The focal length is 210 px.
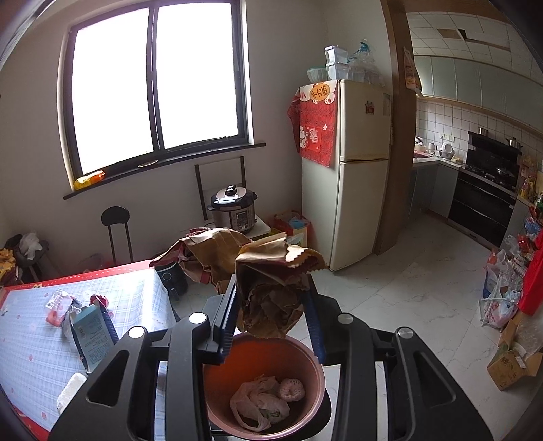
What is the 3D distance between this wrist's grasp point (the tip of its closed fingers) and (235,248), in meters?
0.034

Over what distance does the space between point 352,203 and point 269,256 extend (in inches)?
53.44

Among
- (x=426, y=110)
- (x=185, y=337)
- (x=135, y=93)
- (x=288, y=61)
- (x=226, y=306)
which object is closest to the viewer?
(x=185, y=337)

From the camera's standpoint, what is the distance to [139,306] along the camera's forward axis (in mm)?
447

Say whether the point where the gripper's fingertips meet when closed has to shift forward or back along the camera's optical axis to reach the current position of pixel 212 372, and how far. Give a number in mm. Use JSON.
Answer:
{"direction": "forward", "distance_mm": 241}

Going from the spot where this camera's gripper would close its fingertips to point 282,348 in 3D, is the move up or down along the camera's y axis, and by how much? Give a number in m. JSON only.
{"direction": "down", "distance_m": 0.250}

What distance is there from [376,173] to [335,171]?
0.349m

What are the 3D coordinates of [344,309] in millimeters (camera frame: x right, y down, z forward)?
(504, 565, 1264)

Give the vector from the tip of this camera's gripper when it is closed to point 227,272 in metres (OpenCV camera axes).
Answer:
(-0.029, -0.005, 0.005)

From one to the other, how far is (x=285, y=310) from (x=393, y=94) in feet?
5.496

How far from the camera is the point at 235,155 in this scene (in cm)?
146.8

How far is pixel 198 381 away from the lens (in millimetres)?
46

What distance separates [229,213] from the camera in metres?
1.218

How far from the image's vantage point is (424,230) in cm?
201.8

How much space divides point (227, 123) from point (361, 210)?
4.018 ft

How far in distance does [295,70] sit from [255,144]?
72.9cm

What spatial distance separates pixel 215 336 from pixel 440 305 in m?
1.779

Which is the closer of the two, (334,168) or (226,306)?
(226,306)

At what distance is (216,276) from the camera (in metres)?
0.134

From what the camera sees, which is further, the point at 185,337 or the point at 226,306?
the point at 226,306

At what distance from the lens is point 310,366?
370mm

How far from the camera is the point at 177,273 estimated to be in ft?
4.505

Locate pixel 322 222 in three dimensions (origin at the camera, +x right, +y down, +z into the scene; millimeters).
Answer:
(393, -24, 1535)

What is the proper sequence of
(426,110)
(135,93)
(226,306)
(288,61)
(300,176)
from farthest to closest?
(426,110), (300,176), (288,61), (135,93), (226,306)

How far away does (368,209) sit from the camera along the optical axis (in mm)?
1432

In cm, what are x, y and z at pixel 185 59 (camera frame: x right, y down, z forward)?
(-63.0, -123.4, 109.3)

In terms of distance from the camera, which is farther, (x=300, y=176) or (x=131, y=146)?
(x=300, y=176)
